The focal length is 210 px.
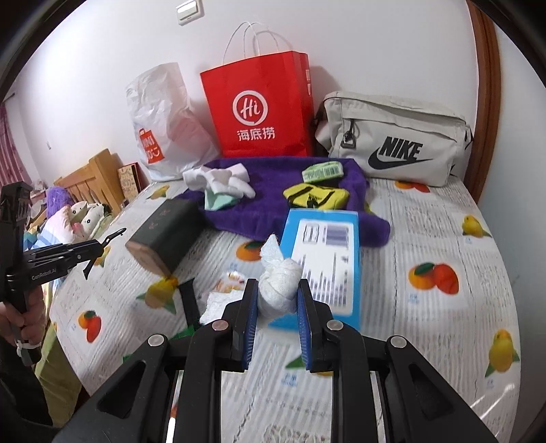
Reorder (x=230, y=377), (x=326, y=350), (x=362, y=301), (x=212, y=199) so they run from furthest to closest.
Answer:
(x=212, y=199), (x=362, y=301), (x=230, y=377), (x=326, y=350)

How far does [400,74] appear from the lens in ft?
1.107

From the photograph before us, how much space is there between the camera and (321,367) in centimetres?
6.5

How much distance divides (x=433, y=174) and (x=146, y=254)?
550 mm

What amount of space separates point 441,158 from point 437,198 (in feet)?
0.283

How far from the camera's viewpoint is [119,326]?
0.746ft

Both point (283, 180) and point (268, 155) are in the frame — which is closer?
point (283, 180)

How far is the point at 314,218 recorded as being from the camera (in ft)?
0.820

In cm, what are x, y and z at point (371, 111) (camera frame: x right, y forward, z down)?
(18.9, 33.9, -24.1)

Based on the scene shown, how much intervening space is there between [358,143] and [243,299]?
1.299 feet

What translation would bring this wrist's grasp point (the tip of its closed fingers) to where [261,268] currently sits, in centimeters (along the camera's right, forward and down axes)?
(-2.3, 15.5, 1.4)

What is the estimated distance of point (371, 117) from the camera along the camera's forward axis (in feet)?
1.124

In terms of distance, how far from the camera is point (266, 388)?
166mm

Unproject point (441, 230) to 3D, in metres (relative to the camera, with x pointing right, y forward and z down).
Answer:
(0.278, 0.277, -0.003)

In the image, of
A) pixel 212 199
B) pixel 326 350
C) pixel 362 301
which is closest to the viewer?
pixel 326 350

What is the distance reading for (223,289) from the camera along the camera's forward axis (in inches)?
10.31

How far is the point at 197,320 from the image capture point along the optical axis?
0.233 m

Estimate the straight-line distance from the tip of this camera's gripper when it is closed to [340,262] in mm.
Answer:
94

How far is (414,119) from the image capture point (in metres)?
0.315

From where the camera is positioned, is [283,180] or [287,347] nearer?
[287,347]

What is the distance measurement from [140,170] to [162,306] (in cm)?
81.6

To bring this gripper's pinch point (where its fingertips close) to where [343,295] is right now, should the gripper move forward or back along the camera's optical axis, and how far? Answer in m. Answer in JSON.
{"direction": "forward", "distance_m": 0.045}

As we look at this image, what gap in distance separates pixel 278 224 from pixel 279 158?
0.221 meters

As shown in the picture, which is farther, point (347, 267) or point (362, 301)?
point (362, 301)

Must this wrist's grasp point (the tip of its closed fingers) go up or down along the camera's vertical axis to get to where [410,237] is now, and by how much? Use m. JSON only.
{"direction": "up", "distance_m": 0.028}

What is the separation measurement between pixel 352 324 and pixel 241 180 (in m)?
0.324

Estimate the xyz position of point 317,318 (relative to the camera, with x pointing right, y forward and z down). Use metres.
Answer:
(0.017, 0.083, 0.037)
